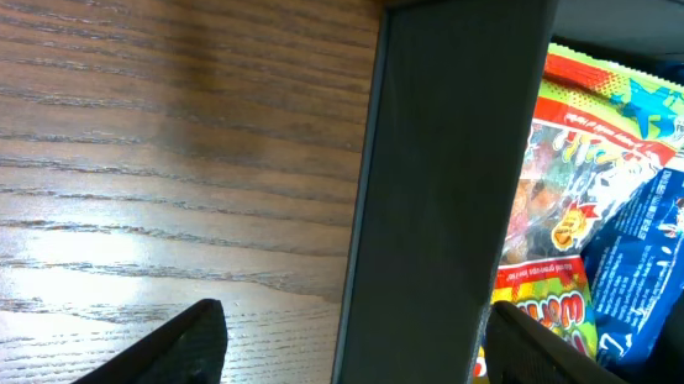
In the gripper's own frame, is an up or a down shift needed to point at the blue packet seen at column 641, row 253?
down
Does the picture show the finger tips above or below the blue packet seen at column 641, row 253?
below
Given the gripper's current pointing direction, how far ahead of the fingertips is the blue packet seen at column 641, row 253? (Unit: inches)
4
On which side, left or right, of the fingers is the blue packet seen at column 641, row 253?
right
